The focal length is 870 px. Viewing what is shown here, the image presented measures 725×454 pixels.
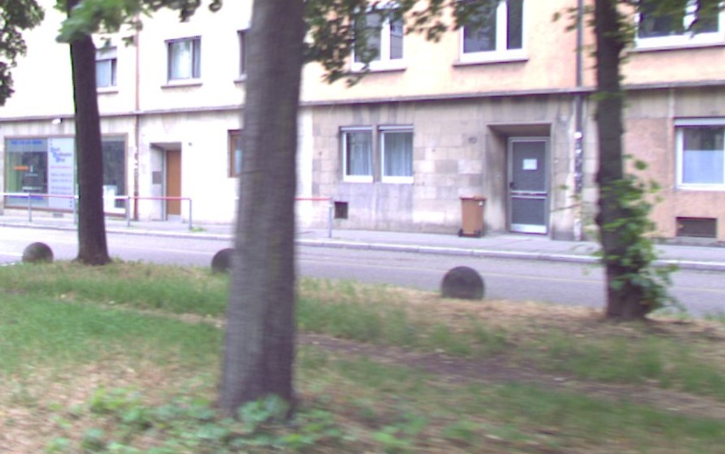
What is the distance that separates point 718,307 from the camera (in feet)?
27.9

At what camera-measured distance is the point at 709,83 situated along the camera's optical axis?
56.1 feet

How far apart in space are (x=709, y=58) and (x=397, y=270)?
7710 mm

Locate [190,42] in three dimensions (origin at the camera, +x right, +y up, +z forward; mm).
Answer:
(-5189, 5395, 25451)

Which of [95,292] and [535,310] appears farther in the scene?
[95,292]

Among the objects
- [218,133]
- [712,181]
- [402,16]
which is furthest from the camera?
[218,133]

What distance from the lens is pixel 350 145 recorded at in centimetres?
2275

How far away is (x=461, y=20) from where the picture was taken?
2022 centimetres

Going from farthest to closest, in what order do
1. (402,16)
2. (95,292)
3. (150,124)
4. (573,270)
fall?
(150,124)
(573,270)
(95,292)
(402,16)

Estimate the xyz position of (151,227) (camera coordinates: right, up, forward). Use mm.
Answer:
(-5976, -43, 24097)

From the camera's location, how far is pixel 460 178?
2032 cm

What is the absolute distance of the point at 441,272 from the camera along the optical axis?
14.1 m

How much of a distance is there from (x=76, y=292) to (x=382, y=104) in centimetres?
1285

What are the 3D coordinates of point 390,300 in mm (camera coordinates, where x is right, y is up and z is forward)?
(263, -738, 9340)

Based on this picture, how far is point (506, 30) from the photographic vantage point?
64.7 ft

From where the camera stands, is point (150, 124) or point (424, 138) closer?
point (424, 138)

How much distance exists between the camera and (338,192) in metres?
22.3

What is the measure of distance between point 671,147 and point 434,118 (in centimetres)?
523

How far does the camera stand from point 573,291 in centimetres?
1171

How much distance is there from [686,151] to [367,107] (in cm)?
737

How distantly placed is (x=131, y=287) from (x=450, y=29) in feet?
42.9

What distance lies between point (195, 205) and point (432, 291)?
52.1ft

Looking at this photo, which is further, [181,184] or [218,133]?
[181,184]
